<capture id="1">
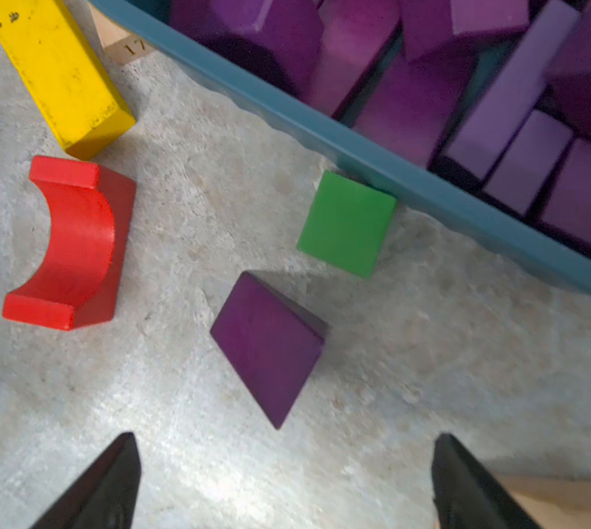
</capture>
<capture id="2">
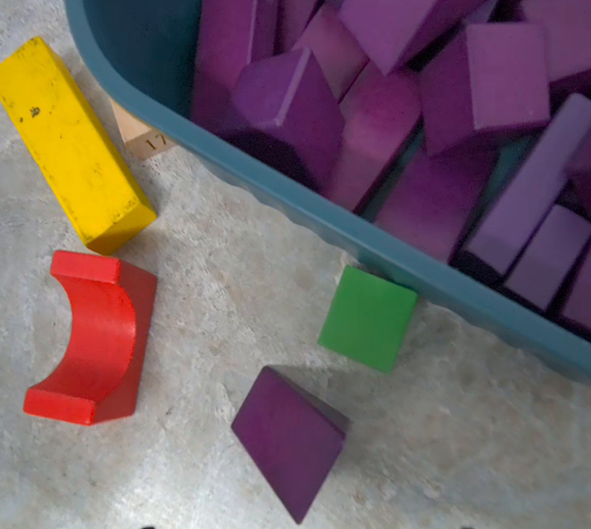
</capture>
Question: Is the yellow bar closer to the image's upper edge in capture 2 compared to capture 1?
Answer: no

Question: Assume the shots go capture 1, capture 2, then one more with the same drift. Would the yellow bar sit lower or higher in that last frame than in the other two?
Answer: lower

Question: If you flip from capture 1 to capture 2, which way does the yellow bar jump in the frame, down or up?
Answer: down

